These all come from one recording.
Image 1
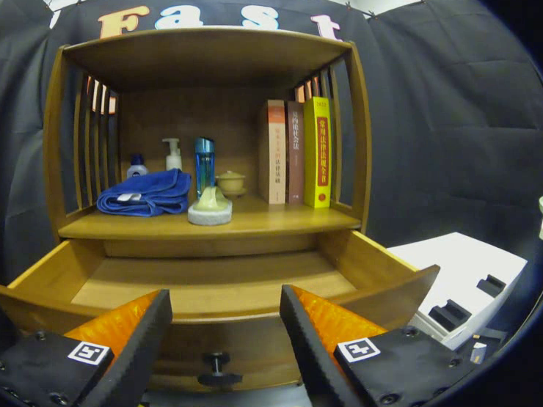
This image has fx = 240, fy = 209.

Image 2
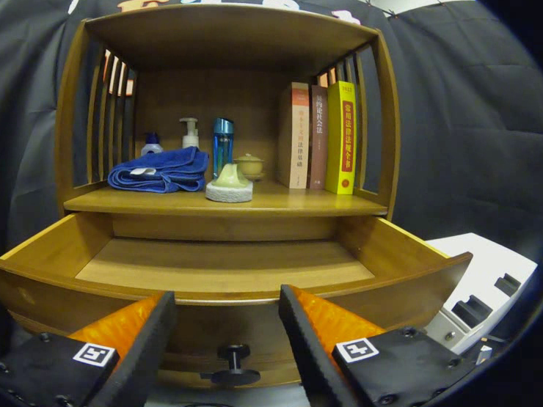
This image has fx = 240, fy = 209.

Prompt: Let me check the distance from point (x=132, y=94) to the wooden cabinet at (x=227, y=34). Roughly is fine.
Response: 348 millimetres.

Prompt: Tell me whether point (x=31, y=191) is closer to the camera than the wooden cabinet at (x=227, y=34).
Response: No.

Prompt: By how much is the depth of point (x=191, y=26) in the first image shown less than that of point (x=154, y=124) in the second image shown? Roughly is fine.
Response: 309 millimetres.

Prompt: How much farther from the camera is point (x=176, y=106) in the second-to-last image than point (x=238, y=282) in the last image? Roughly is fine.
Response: 269 millimetres.

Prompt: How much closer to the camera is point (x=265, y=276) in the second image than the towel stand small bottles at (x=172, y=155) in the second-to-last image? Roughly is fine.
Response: 243 millimetres.

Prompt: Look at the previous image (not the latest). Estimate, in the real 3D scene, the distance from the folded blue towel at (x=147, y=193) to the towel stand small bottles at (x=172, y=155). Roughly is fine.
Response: 226 millimetres.

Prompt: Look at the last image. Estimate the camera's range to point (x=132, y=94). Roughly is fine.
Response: 527 millimetres.

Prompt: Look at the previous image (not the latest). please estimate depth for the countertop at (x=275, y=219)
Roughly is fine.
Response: 439 millimetres.

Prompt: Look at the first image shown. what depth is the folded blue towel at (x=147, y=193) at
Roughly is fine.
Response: 435 millimetres.

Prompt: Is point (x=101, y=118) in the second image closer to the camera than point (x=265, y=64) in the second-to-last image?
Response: Yes.

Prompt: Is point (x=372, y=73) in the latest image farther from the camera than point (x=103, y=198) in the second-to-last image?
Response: Yes.

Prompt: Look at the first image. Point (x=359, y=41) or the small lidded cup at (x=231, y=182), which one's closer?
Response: The small lidded cup at (x=231, y=182).

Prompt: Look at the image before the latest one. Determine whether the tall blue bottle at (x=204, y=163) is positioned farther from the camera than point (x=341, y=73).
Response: No.

